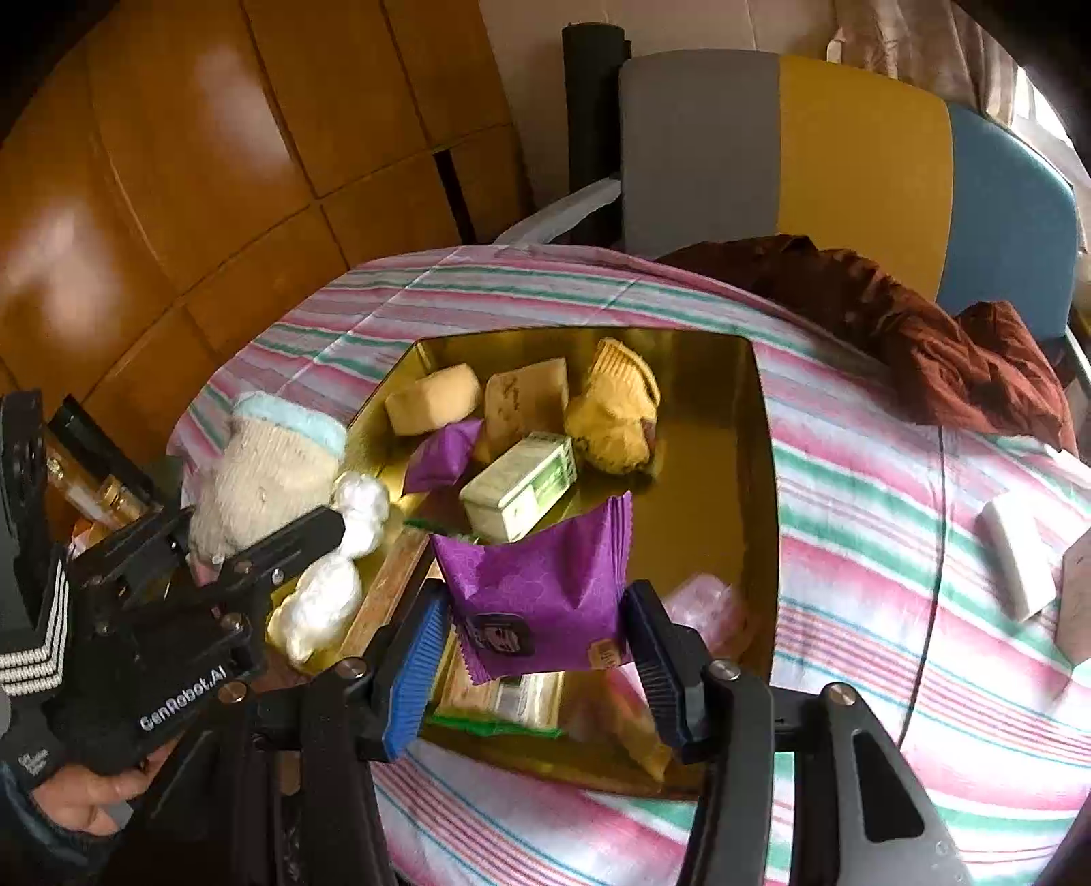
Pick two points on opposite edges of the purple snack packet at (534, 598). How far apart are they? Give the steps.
Actual size ≈ 4.7 cm
Opposite edges: (455, 616), (624, 578)
Size in pixels = sqrt((624 - 455)^2 + (616 - 578)^2) = 173 px
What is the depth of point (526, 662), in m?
0.110
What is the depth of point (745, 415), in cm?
26.0
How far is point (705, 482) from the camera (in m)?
0.253
